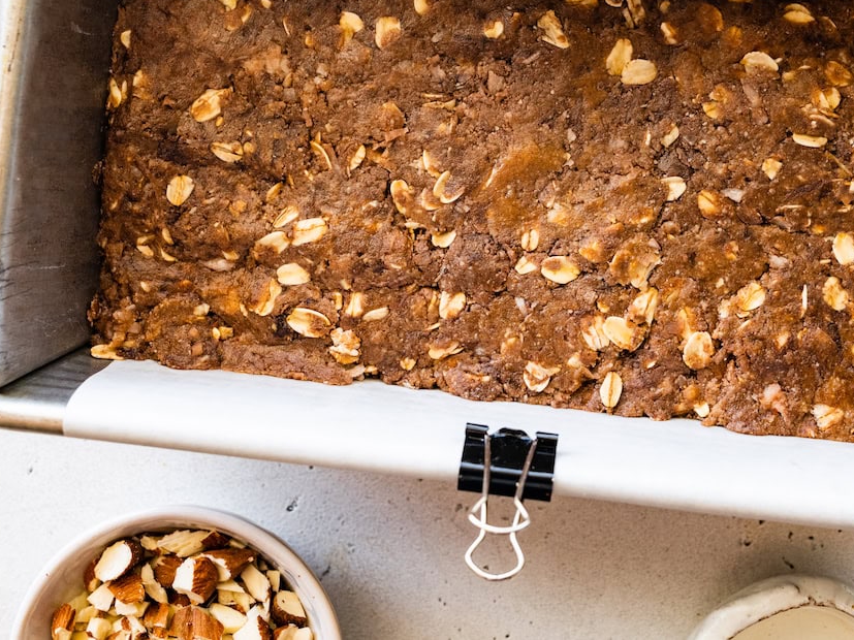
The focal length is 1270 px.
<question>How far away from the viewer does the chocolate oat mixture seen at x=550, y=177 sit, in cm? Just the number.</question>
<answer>29.4</answer>
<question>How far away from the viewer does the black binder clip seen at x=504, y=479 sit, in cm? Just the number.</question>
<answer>26.1</answer>
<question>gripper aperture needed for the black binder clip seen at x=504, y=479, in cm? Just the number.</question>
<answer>1.9</answer>
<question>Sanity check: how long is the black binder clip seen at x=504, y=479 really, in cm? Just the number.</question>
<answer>3.1</answer>
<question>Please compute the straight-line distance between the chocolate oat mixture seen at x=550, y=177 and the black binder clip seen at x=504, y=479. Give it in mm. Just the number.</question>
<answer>72</answer>
